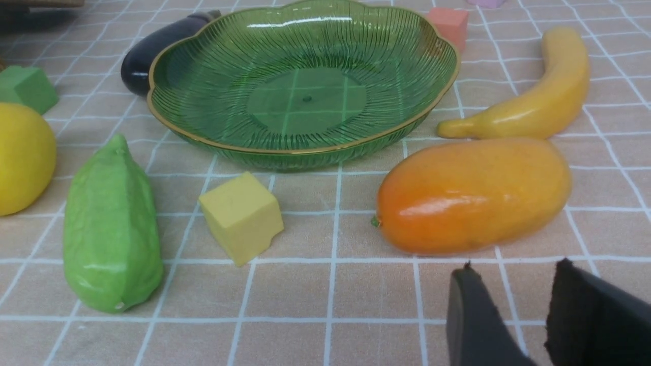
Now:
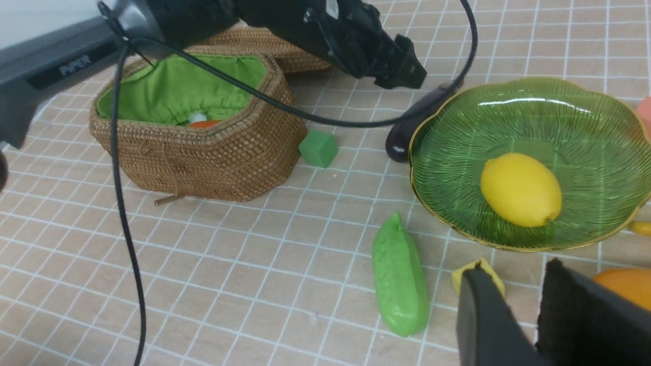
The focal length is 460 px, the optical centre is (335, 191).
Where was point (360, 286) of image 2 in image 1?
[55, 259]
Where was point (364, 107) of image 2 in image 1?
[108, 54]
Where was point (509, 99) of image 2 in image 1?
[285, 21]
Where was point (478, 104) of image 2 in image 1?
[249, 29]
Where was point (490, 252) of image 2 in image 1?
[268, 182]
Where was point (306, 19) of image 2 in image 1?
out of view
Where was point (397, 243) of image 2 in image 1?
[110, 167]
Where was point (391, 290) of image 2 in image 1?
[86, 231]
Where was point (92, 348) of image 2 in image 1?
out of view
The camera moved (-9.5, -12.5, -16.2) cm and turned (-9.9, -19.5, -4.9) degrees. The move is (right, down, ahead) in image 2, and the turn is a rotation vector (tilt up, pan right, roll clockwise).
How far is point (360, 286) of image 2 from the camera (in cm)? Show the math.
Same point in image 1: (55, 259)
Lens distortion: small
Corrected for the turn = (55, 259) rotated by (9.9, 19.5, 4.9) degrees = (239, 160)
Disparity in y = 160 - 286 = -126 px
Pixels from centre = 160 - 191 = -31 px
Depth = (focal length · move down - pixels from centre · move ahead) / disparity = (460 · (-12.5) - (-31) · (-16.2)) / (-126) = (-5750 - 502.2) / (-126) = -6252.2 / (-126) = 49.6 cm
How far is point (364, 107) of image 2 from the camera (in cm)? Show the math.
Same point in image 1: (108, 54)
Lens distortion: small
Corrected for the turn = (108, 54) rotated by (9.9, 19.5, 4.9) degrees = (287, -32)
Disparity in y = -32 - 107 = -139 px
Pixels from centre = -32 - 191 = -223 px
Depth = (focal length · move down - pixels from centre · move ahead) / disparity = (460 · (-12.5) - (-223) · (-16.2)) / (-139) = (-5750 - 3612.6) / (-139) = -9362.6 / (-139) = 67.4 cm
